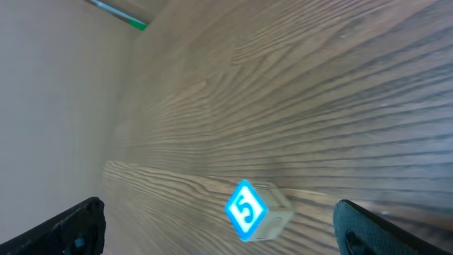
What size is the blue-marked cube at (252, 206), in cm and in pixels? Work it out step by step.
Actual span: about 4.4 cm
Opposite edges: (235, 189), (279, 233)
Span in the image = sqrt((279 - 235)^2 + (233 - 189)^2) = 62 px
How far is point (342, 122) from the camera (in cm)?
14.7
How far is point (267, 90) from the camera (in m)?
0.207
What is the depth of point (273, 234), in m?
0.160
